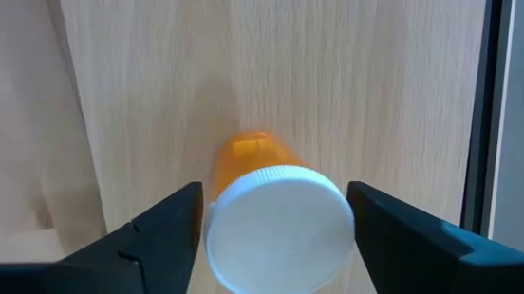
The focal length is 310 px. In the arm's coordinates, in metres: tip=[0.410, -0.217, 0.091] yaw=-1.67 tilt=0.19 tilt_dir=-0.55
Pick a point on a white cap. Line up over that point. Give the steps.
White cap: pixel (278, 226)
Spot straight below the gripper: (286, 202)
Error right in the image ≈ -0.006 m
Error up in the image ≈ 0.001 m
Image right, in the arm's axes = (cos(yaw), sin(yaw)) = (cos(-1.67), sin(-1.67)) = (-0.099, -0.995)
Image up, in the arm's axes = (-sin(yaw), cos(yaw)) = (0.995, -0.099)
Move = error right × image right + error up × image up = -0.006 × (-0.099, -0.995) + 0.001 × (0.995, -0.099) = (0.002, 0.006) m
Target = tip + move = (0.410, -0.217) + (0.002, 0.006) = (0.412, -0.211) m
Distance to move = √(0.002² + 0.006²) = 0.006 m
Lined up before moving (within 0.02 m)? 0.006 < 0.02, so yes
